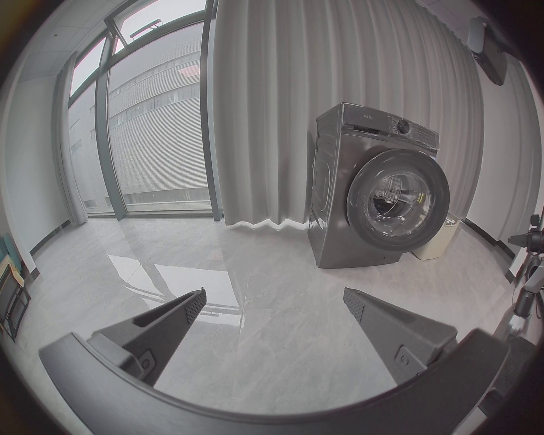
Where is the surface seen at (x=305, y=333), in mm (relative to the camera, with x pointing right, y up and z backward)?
(140, -482, -501)

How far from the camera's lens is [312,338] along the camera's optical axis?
47.6cm

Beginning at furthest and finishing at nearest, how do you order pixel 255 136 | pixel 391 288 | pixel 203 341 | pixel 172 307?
pixel 255 136, pixel 391 288, pixel 203 341, pixel 172 307

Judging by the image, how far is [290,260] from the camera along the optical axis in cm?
90.2

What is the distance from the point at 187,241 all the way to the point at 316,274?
98.8 centimetres

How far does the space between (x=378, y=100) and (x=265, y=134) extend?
0.901 m

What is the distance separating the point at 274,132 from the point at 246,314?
3.543ft

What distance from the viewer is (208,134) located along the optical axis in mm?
1000

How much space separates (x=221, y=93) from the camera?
77.5cm

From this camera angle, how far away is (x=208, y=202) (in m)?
1.430

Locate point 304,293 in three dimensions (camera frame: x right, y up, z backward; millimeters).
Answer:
(165, -388, -682)

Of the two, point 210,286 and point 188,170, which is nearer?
point 210,286

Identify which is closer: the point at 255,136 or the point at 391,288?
the point at 391,288

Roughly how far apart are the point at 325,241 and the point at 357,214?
0.707ft

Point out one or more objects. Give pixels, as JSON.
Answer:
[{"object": "window", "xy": [153, 124]}]

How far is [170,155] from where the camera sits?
3.912ft

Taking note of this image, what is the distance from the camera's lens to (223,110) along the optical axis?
0.839 meters

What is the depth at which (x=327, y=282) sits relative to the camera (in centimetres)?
73.3
